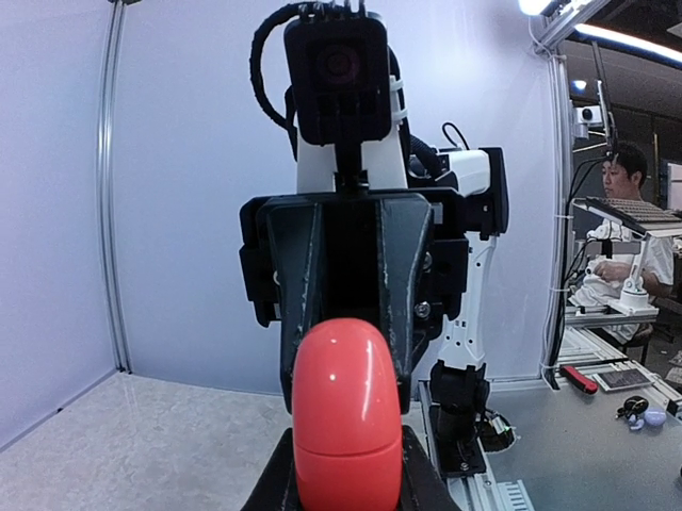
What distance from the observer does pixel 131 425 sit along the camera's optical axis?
568mm

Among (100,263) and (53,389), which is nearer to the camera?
(53,389)

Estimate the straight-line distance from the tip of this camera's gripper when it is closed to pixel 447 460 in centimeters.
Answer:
50.2

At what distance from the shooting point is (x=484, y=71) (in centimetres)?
66.3

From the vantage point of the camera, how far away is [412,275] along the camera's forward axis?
114mm

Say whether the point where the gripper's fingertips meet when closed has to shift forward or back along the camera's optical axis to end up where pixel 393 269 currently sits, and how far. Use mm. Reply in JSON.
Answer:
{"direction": "forward", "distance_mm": 21}

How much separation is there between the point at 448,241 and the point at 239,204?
0.657 metres

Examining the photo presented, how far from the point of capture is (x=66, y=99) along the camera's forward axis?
2.033ft

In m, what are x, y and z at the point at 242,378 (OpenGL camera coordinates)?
(-0.231, -0.283, -0.821)

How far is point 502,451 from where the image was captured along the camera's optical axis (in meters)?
0.506

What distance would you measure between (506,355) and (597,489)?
393 mm

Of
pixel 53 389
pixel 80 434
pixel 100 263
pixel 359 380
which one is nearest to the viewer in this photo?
pixel 359 380

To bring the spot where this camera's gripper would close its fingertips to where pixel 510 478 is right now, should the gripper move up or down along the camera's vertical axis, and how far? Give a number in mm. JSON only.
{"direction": "down", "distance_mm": 270}

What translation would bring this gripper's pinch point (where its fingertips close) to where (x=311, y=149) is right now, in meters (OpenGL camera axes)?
(-0.014, 0.097, -0.064)

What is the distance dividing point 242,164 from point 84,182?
1.278 feet

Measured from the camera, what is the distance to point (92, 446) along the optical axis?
48.6cm

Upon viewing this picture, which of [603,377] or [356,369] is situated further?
[603,377]

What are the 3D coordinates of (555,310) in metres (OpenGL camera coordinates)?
(0.453, -0.115, -0.708)

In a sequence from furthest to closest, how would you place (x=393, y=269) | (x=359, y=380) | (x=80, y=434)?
(x=80, y=434), (x=393, y=269), (x=359, y=380)

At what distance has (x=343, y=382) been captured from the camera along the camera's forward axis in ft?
0.215

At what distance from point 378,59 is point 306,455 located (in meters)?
0.118

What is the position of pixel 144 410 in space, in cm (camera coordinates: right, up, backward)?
(-38.7, -30.2, -62.5)

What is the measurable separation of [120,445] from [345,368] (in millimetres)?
651

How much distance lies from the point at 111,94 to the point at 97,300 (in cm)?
50.4

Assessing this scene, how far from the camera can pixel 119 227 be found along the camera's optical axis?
31.32 inches

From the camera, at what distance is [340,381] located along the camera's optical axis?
6.6 centimetres

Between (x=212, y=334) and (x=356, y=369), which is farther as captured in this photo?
(x=212, y=334)
